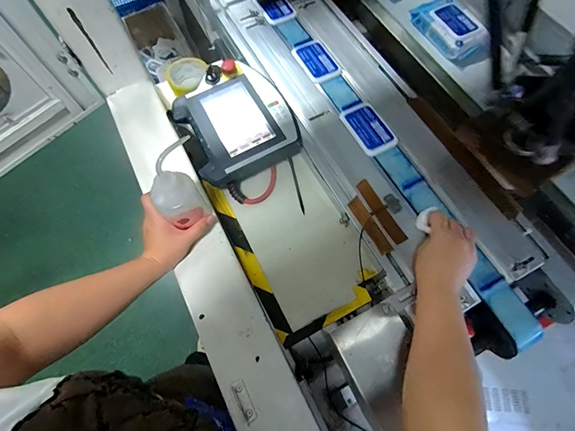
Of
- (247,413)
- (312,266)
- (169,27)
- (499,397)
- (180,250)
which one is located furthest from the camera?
(169,27)

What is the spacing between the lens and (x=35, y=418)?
22.4 centimetres

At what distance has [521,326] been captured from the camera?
490 mm

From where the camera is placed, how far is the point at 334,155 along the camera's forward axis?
0.596 metres

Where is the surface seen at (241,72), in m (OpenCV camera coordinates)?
(-0.092, -0.286, 0.648)

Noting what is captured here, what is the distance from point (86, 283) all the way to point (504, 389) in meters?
1.024

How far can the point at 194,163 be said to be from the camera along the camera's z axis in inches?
23.40

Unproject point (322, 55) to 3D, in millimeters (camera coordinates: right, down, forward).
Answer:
(75, -340, 690)

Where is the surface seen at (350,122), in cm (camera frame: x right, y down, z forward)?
(12.1, -17.9, 62.3)

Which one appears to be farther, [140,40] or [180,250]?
[140,40]

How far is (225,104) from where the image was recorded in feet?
2.038

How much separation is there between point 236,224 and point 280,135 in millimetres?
180

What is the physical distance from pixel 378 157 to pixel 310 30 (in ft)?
1.158

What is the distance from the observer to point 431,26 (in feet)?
2.411

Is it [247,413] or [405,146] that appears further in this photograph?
[405,146]

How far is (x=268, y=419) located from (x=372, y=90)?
1.982 ft

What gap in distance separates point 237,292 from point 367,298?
21.0 cm

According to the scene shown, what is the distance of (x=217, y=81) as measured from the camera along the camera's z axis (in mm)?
643

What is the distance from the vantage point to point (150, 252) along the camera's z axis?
1.594 feet

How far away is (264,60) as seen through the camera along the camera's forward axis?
708 mm

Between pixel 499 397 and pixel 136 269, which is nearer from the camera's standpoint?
pixel 136 269

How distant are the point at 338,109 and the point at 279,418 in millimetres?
532

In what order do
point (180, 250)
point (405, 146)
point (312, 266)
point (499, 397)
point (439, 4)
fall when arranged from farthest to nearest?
point (499, 397) → point (439, 4) → point (405, 146) → point (312, 266) → point (180, 250)
